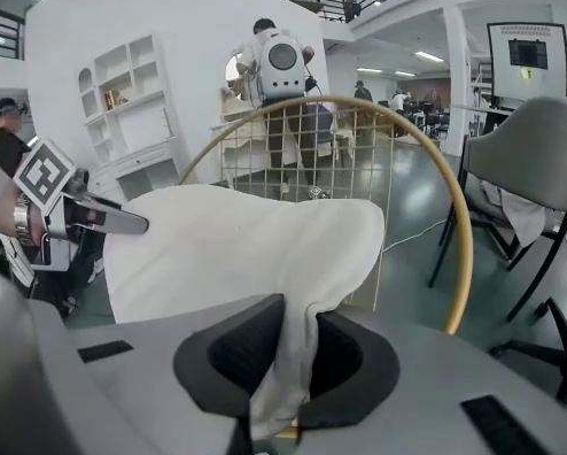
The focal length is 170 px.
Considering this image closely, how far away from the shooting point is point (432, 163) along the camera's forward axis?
1.694 m

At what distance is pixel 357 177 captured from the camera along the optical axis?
172.9cm

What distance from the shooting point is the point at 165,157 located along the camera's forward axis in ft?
4.089

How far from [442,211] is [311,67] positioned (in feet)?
6.722

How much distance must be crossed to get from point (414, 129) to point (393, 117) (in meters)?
0.042

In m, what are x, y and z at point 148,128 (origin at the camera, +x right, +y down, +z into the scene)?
(-1.473, -1.041, 1.446)

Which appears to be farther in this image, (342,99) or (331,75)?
(331,75)

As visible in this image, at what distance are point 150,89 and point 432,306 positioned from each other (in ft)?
8.926

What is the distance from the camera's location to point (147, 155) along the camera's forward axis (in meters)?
1.181

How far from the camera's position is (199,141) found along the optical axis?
1.689 meters

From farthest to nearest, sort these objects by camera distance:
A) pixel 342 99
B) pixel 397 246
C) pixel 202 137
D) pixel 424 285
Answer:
pixel 202 137
pixel 397 246
pixel 424 285
pixel 342 99

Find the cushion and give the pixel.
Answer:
(245, 246)

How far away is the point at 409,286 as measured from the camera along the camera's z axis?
2.112 feet

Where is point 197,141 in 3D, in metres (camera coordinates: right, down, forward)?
(-0.952, -0.928, 1.685)

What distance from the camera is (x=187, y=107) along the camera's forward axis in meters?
1.455

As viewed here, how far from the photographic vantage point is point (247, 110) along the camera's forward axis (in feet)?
4.698

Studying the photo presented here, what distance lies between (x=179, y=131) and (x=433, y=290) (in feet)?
7.817
